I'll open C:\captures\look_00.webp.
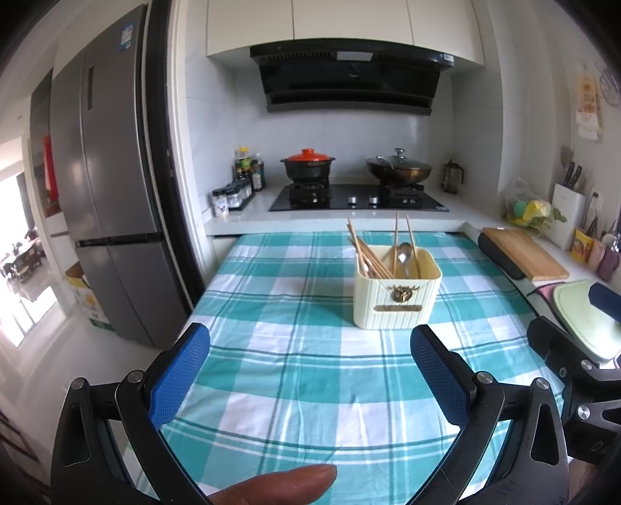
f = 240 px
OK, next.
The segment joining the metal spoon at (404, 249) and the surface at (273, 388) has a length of 0.38 m.
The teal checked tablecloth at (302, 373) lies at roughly 0.38 m from the camera.
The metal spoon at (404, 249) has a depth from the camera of 0.49 m.
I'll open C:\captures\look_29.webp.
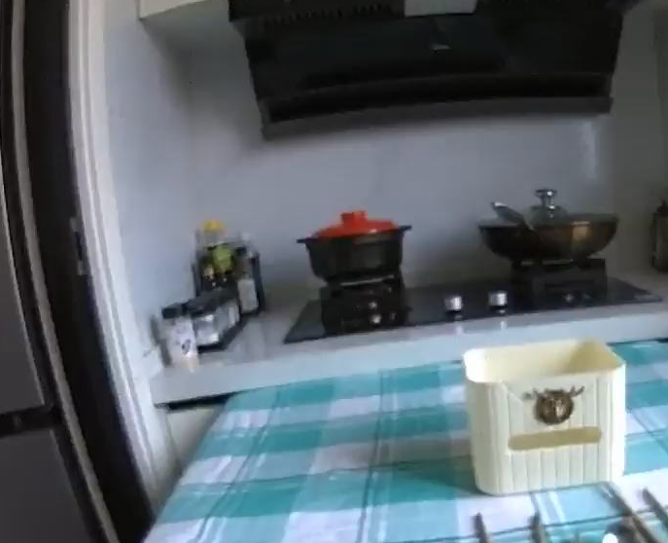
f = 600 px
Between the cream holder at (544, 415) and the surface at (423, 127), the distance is 1.13 m.
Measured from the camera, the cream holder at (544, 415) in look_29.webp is 0.54 m away.
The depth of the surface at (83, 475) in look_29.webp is 1.03 m.
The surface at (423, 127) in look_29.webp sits 1.54 m from the camera.
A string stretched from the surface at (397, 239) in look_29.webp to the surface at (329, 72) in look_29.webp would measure 0.45 m.
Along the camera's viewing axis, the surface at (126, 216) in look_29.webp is 1.08 m out.
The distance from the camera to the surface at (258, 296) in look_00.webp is 0.57 m.
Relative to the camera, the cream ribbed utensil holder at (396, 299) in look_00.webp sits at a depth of 0.41 m.
